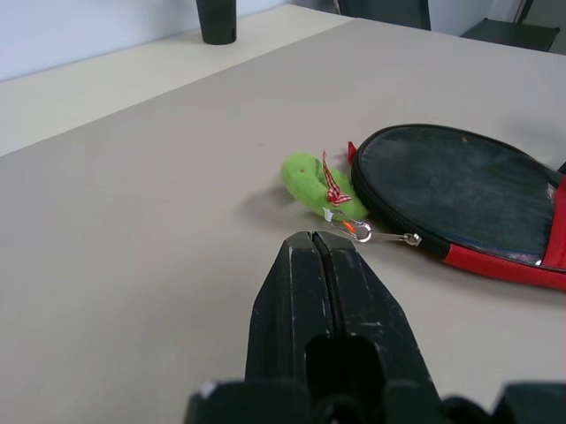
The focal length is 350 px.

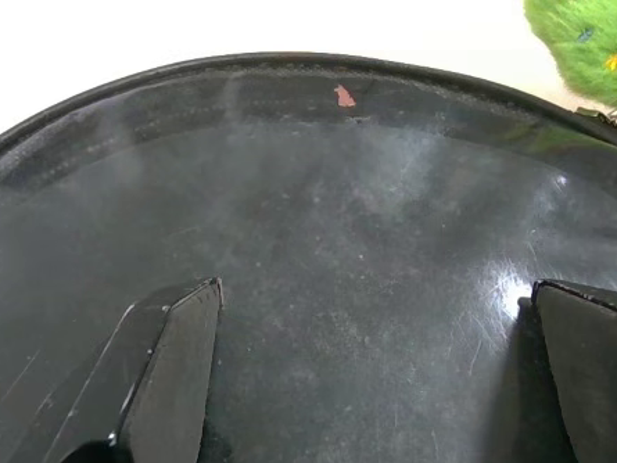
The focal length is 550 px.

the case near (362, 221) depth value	12.4 cm
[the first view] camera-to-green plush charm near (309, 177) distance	25.5 cm
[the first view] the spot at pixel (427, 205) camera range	23.6 cm
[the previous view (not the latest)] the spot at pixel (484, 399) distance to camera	16.9 cm
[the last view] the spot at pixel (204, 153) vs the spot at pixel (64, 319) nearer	The spot at pixel (64, 319)
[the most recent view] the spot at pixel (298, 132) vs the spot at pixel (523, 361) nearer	The spot at pixel (523, 361)
